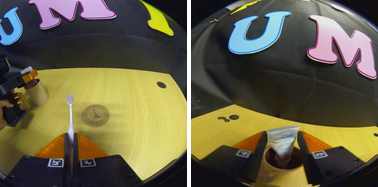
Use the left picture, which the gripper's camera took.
Between the coaster at (95, 115) and pixel (100, 51), the one that lies farther from the camera is pixel (100, 51).
Between pixel (66, 24) and pixel (57, 44), the one closer to the camera is pixel (66, 24).
The offset in depth of pixel (19, 46) relative to pixel (87, 119) is 125 mm.
The distance of the coaster at (95, 115) from pixel (51, 136) is about 150 mm.
Along the camera's viewing axis, pixel (51, 136) is 221 mm out.
Pixel (50, 36) has a depth from the camera of 365 mm.
